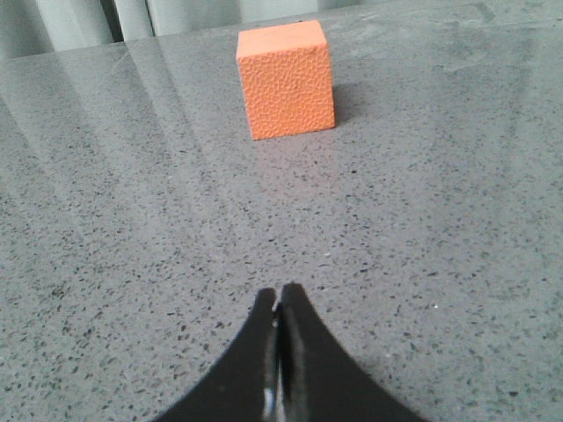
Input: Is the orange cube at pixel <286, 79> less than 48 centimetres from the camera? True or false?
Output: true
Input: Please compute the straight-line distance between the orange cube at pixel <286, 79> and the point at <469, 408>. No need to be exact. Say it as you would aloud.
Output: twenty-one centimetres
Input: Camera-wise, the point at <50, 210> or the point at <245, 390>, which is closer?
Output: the point at <245, 390>
